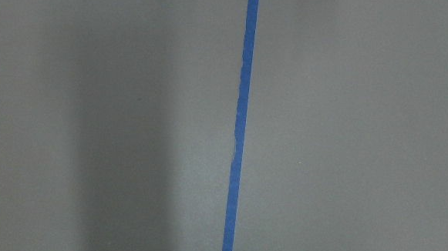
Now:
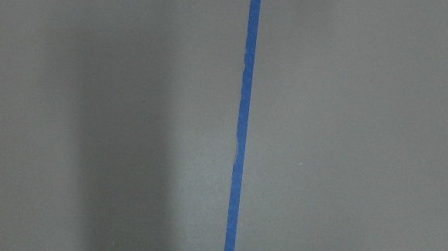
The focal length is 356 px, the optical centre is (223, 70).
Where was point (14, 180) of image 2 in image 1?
[9, 179]
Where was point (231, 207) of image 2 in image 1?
[229, 206]
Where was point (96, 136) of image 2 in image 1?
[92, 134]
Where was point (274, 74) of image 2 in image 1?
[273, 71]
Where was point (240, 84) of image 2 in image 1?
[238, 81]
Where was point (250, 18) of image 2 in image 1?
[248, 13]
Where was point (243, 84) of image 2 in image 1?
[241, 81]
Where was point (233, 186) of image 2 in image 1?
[231, 185]
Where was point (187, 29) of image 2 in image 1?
[184, 25]
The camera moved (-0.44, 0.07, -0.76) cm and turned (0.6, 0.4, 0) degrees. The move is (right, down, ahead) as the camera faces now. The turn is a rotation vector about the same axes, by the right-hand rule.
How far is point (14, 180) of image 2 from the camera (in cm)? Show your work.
In image 1: (9, 179)
Lens distortion: small
With the camera's turn undone = (9, 179) rotated by (-0.6, -0.4, 0) degrees = (5, 184)
Parallax in x = 5 - 14 = -9 px, too small to triangulate
Depth ≈ 34.4 cm
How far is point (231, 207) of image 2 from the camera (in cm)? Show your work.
In image 1: (229, 206)
Lens distortion: small
With the camera's turn undone = (229, 206) rotated by (-0.6, -0.4, 0) degrees = (227, 210)
Parallax in x = 227 - 231 = -4 px, too small to triangulate
Depth ≈ 35.2 cm
